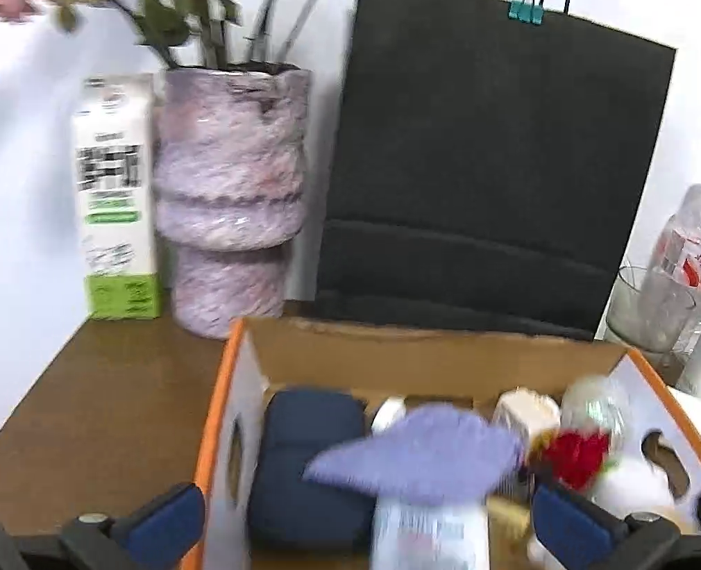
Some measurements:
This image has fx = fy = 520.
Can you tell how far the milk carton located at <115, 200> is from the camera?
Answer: Estimated at 43.4 centimeters.
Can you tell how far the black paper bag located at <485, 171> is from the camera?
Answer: Estimated at 39.7 centimeters.
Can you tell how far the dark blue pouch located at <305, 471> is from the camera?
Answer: Estimated at 30.3 centimeters.
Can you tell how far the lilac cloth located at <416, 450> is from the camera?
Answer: Estimated at 29.7 centimeters.
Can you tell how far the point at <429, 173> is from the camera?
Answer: Estimated at 40.1 centimeters.
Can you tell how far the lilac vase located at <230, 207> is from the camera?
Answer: Estimated at 40.6 centimeters.
